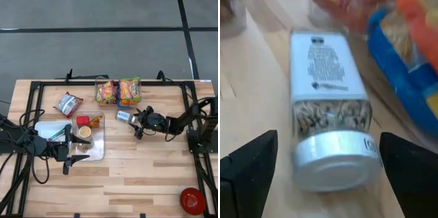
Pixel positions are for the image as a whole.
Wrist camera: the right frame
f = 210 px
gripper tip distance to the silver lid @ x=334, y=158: 2.1 centimeters
